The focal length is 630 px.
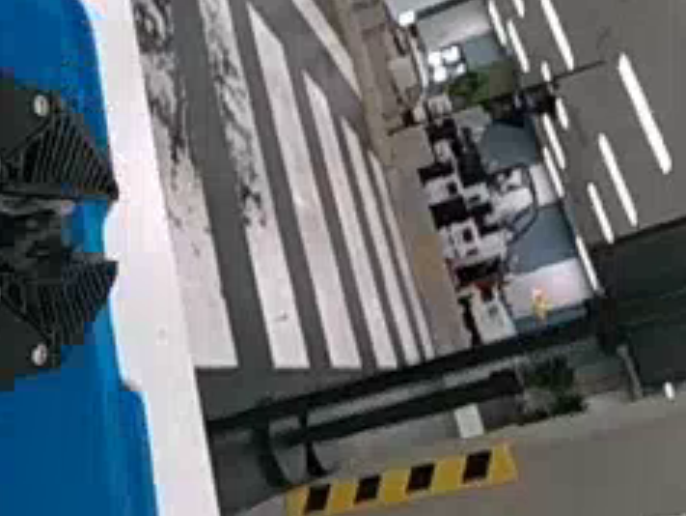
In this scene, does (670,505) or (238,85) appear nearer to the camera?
(670,505)

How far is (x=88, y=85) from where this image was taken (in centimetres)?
29.5

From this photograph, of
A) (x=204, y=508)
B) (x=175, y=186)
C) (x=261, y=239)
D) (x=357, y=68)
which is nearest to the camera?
(x=204, y=508)

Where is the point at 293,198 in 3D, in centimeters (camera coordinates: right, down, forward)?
(-27.3, -32.7, 341.1)

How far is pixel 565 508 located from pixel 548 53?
6453 millimetres

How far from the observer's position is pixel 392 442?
150.53 inches

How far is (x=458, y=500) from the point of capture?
2.087 m

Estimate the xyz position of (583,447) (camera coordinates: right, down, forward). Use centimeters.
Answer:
(74.1, 58.5, 201.1)

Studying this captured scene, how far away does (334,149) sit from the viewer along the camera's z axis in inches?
187.27

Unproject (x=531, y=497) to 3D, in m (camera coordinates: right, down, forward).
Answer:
(0.583, 0.743, 2.026)

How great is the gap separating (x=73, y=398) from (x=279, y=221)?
9.222ft

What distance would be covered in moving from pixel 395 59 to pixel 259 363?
6256 millimetres

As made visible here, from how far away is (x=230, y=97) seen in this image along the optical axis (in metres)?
2.912

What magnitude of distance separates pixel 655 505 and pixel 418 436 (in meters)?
2.638

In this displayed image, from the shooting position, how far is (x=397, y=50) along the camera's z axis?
25.696ft

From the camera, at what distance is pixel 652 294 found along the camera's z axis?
4.405 feet

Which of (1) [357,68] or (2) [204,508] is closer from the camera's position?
(2) [204,508]

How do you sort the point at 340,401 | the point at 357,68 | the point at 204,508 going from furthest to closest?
1. the point at 357,68
2. the point at 340,401
3. the point at 204,508

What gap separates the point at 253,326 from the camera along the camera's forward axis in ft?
8.028

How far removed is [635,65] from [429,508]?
16.119 ft

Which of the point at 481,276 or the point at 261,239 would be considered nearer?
the point at 261,239

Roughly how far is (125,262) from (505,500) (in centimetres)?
191.9

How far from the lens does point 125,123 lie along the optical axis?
1.500 ft
